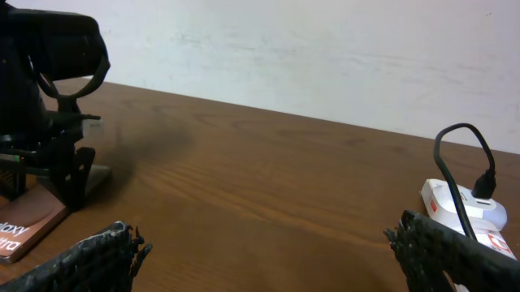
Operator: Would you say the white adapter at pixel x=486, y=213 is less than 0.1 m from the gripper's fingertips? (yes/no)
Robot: No.
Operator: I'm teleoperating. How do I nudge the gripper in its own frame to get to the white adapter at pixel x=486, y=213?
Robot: 0.240 m right / 0.109 m down / 0.150 m forward.
